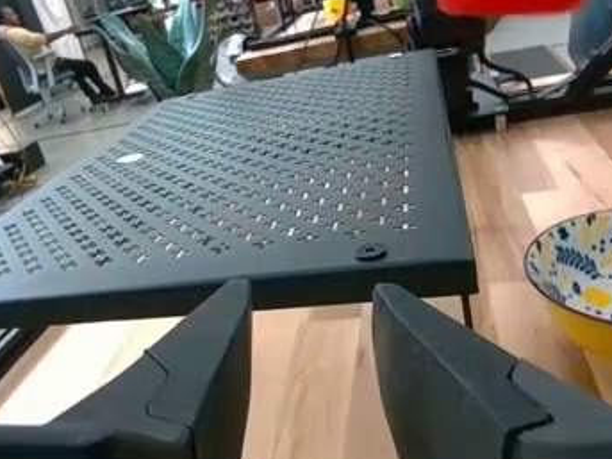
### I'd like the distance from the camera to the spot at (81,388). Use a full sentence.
The z-distance from the camera to the spot at (81,388) is 0.407 meters.

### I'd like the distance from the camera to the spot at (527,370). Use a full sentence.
The z-distance from the camera to the spot at (527,370) is 0.074 meters.

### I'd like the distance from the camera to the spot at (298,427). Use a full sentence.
The z-distance from the camera to the spot at (298,427) is 0.334 meters.

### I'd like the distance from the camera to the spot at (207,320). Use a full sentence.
The z-distance from the camera to the spot at (207,320) is 0.086 meters.

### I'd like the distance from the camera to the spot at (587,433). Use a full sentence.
The z-distance from the camera to the spot at (587,433) is 0.060 meters.

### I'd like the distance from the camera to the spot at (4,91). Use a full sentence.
The z-distance from the camera to the spot at (4,91) is 4.105 meters.

